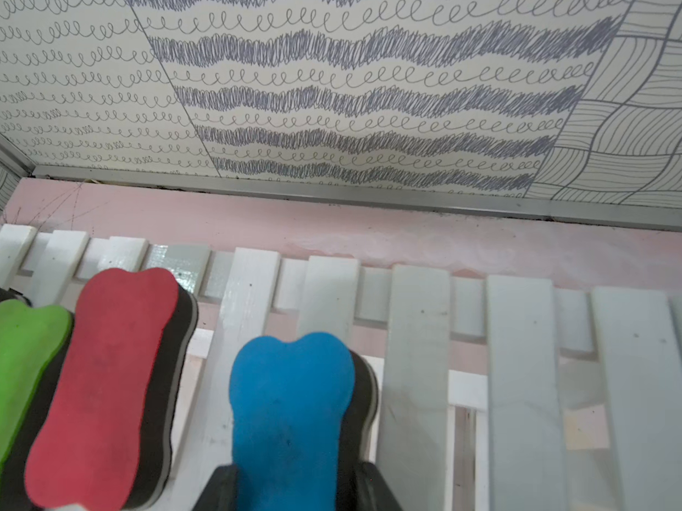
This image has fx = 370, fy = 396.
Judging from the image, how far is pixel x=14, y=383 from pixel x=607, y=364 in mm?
184 mm
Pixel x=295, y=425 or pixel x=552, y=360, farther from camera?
Pixel x=552, y=360
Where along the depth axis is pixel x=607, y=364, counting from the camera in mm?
120 mm
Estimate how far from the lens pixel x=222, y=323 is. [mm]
133 mm
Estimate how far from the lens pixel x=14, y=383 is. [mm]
104 mm
